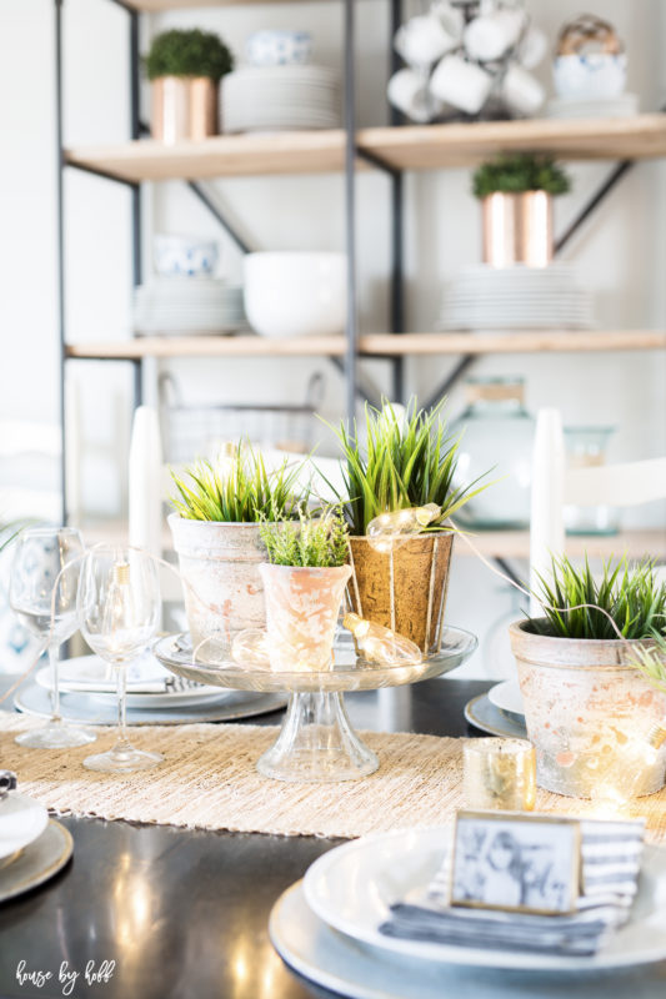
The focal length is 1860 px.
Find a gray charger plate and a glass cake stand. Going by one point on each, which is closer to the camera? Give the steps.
Gray charger plate: at (144, 716), depth ≈ 201.1 cm
Glass cake stand: at (313, 701), depth ≈ 180.8 cm
Compare the depths: 180.8 < 201.1
Closer: glass cake stand
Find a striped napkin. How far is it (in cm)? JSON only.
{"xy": [537, 929], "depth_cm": 135.9}
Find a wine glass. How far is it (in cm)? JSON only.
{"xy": [120, 633], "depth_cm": 180.9}
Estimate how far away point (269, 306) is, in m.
3.395
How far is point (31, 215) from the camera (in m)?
3.923
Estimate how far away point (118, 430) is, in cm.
391.6
